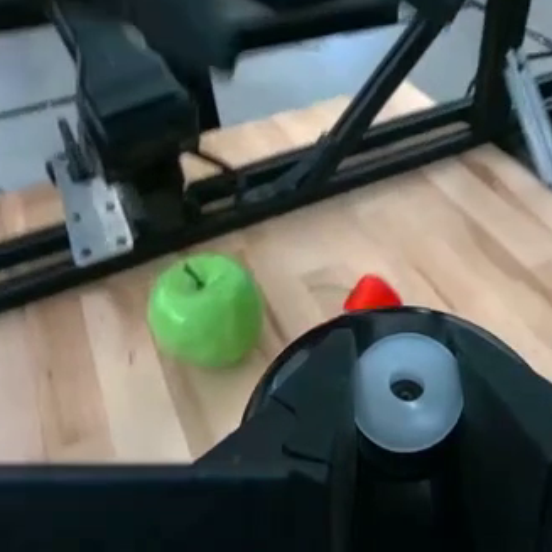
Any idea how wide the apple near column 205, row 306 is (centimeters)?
About 7.8 cm
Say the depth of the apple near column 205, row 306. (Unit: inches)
About 14.5 in
